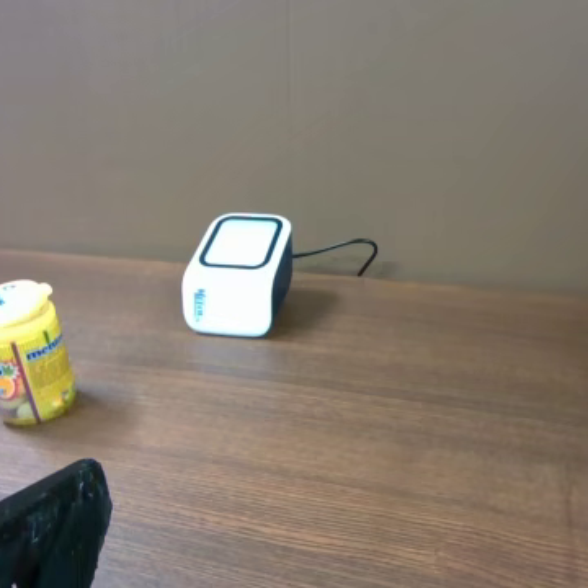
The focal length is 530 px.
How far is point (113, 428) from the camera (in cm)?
39.6
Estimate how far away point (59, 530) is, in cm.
8.0
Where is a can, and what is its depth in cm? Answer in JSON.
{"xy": [12, 324], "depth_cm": 36.2}
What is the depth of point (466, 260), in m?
0.64
